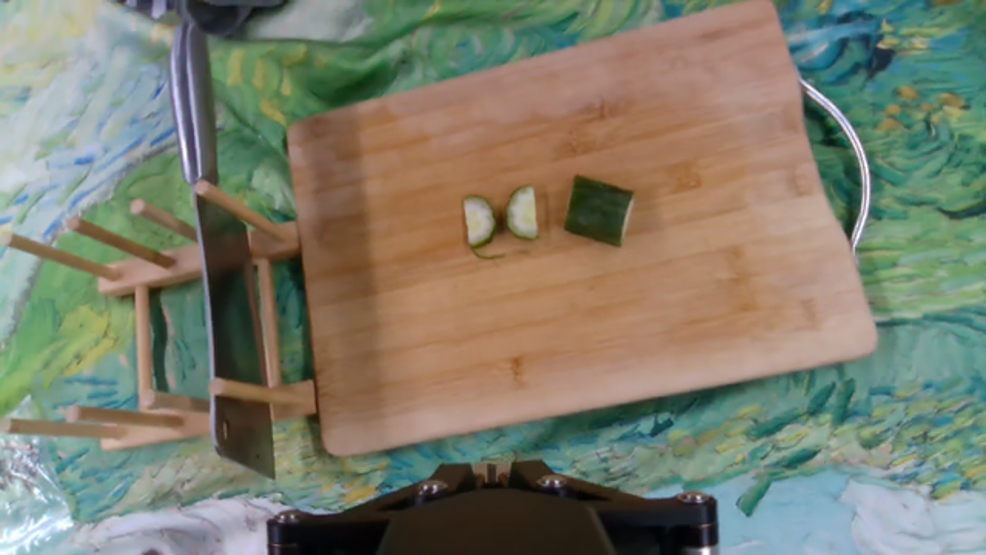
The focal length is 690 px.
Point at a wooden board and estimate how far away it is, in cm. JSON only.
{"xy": [467, 344], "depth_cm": 44.0}
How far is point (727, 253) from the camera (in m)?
0.419
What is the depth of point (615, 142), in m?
0.448
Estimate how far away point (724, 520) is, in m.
0.403
